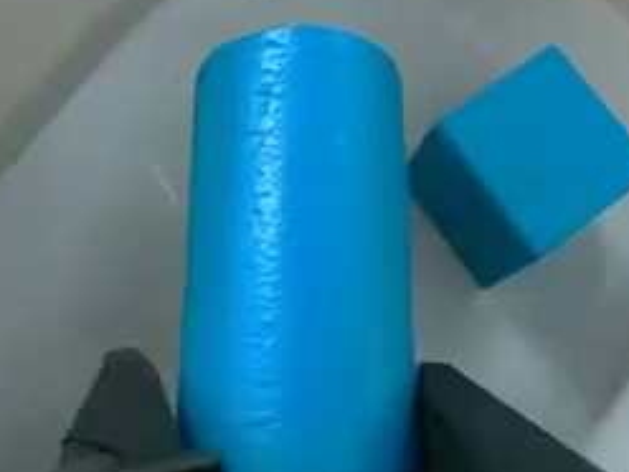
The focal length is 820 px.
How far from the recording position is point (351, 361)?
0.307ft

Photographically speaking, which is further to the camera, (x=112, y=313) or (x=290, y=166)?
(x=112, y=313)

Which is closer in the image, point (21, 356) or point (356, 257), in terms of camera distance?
point (356, 257)

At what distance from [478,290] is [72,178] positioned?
0.274ft

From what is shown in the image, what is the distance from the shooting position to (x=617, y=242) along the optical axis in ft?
0.569

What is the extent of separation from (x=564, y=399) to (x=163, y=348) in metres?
0.079

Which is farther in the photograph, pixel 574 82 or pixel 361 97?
pixel 574 82

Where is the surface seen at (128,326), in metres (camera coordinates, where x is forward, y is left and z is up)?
(0.154, 0.035, -0.017)

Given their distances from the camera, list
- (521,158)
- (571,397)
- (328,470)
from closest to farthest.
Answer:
(328,470)
(521,158)
(571,397)

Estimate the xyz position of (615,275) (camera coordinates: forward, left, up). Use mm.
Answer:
(171, -63, -8)

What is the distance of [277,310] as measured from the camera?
9.5 cm

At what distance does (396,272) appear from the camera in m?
0.102

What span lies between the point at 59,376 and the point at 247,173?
71 millimetres

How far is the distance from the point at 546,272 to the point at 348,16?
2.71 inches

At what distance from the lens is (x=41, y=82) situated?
157 mm

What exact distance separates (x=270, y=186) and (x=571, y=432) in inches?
3.71

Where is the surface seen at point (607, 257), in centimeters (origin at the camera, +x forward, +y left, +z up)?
(17.2, -6.1, -0.5)

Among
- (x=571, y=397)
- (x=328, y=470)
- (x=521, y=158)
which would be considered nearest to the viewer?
(x=328, y=470)

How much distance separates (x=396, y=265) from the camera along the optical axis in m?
0.103

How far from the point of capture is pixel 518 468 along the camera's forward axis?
0.074 meters

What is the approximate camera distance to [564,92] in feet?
0.482

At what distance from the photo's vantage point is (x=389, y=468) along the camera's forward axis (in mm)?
92

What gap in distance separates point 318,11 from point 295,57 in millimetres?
77
